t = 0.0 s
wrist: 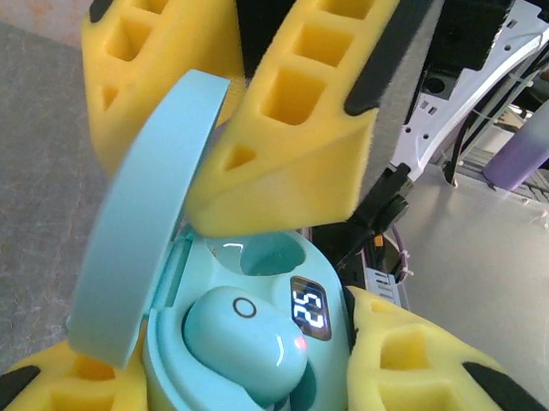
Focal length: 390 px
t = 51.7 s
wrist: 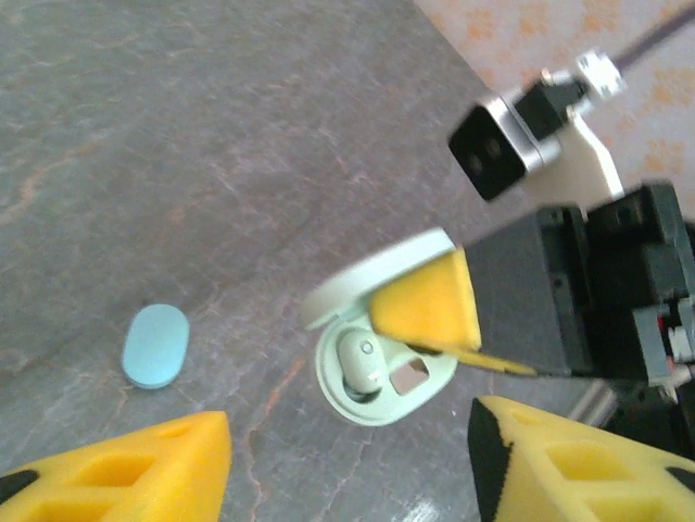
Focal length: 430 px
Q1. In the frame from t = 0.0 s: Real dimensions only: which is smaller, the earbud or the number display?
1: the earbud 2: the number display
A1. 2: the number display

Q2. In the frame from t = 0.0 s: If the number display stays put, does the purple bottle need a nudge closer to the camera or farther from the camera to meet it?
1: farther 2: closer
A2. 2: closer

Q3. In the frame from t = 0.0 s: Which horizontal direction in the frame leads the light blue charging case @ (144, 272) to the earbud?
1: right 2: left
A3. 1: right

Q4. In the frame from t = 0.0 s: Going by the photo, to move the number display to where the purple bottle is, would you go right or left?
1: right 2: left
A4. 1: right

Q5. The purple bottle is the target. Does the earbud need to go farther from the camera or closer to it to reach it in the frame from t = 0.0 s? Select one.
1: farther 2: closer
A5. 1: farther

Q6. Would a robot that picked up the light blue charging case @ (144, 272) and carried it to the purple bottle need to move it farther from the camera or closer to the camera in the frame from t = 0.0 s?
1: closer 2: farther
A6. 2: farther

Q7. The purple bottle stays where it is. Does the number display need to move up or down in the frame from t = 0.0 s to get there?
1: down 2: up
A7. 2: up

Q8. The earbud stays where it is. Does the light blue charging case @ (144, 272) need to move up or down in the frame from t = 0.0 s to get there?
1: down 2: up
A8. 1: down

